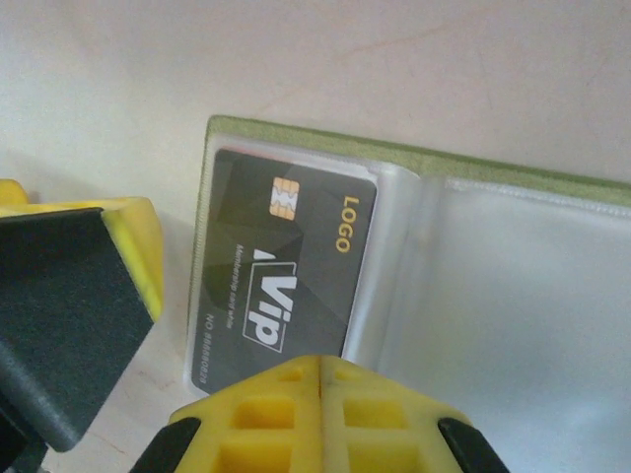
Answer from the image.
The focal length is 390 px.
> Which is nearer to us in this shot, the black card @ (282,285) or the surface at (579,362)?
The surface at (579,362)
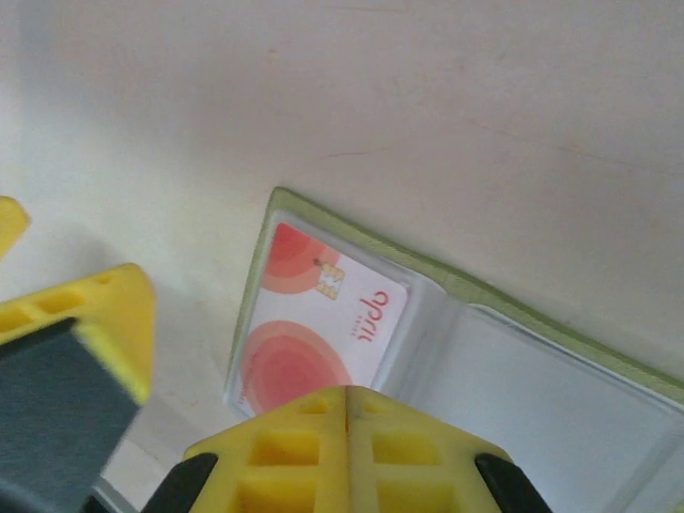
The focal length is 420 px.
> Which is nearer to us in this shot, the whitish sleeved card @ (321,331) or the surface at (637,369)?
The surface at (637,369)
